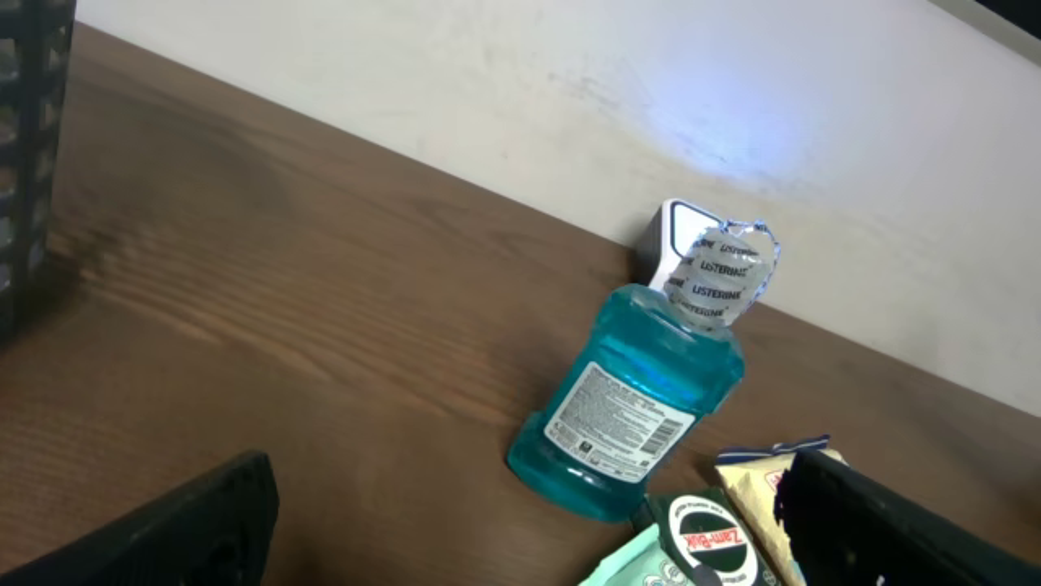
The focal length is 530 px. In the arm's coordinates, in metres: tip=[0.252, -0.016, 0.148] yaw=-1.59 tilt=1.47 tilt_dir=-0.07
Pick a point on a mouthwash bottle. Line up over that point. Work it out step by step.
Mouthwash bottle: pixel (635, 407)
Spot straight below the gripper: below the image
Offset right in the image ~ 0.091 m
Offset up in the image ~ 0.121 m
Image right, in the arm's axes = (cos(yaw), sin(yaw)) = (cos(-1.59), sin(-1.59)) = (-0.019, -1.000)
Image up, in the arm's axes = (-sin(yaw), cos(yaw)) = (1.000, -0.019)
Move = offset right * image right + offset up * image up = 0.091 * (-0.019, -1.000) + 0.121 * (1.000, -0.019) = (0.119, -0.093) m
New position = tip + move = (0.252, -0.016) + (0.119, -0.093) = (0.371, -0.109) m
Length of the move = sqrt(0.119**2 + (-0.093)**2) = 0.151 m
Lined up before the move (within 0.02 m)? 0.151 >= 0.02, so no
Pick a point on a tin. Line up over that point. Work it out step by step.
Tin: pixel (708, 537)
Spot straight below the gripper: below the image
Offset right in the image ~ 0.170 m
Offset up in the image ~ 0.108 m
Image right, in the arm's axes = (cos(yaw), sin(yaw)) = (cos(-1.59), sin(-1.59)) = (-0.019, -1.000)
Image up, in the arm's axes = (-sin(yaw), cos(yaw)) = (1.000, -0.019)
Move = offset right * image right + offset up * image up = 0.170 * (-0.019, -1.000) + 0.108 * (1.000, -0.019) = (0.105, -0.172) m
New position = tip + move = (0.252, -0.016) + (0.105, -0.172) = (0.357, -0.188) m
Length of the move = sqrt(0.105**2 + (-0.172)**2) = 0.202 m
Lined up before the move (within 0.02 m)? 0.202 >= 0.02, so no
